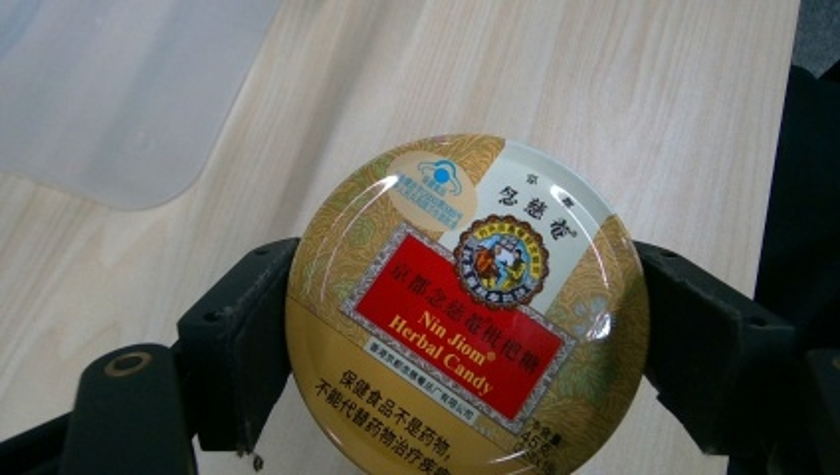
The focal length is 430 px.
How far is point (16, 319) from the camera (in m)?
0.162
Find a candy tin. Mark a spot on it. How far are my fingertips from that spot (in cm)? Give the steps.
Where the fingertips would meet: at (456, 266), depth ≈ 11.4 cm
Candy tin: at (468, 299), depth ≈ 8.0 cm
Forward = object depth - fingertip depth = 8.0 - 11.4 = -3.4 cm
Right of the fingertips ≈ -0.1 cm
Down from the fingertips ≈ 0.4 cm
Straight-line distance = √(forward² + right² + down²) = √((-3.4)² + (-0.1)² + 0.4²) = 3.4 cm
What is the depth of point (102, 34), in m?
0.187
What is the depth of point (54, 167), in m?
0.174
